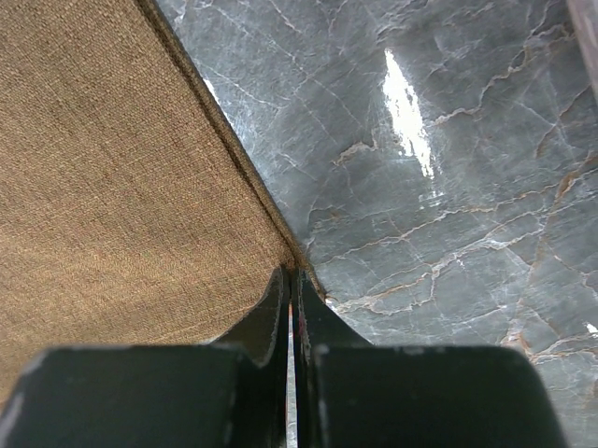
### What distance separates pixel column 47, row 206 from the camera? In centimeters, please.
15.0

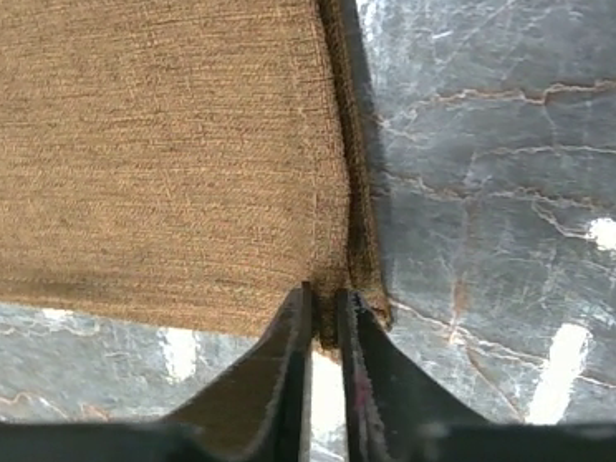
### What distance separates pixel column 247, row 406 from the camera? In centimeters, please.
8.4

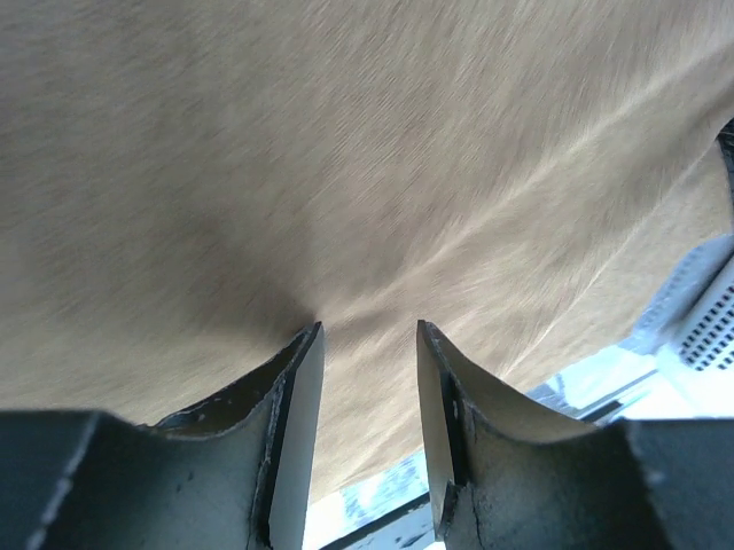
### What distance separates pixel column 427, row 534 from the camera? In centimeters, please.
42.4

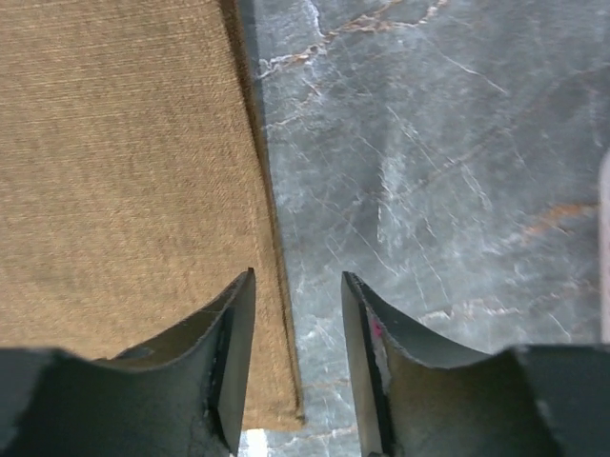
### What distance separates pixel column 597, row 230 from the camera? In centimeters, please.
15.6

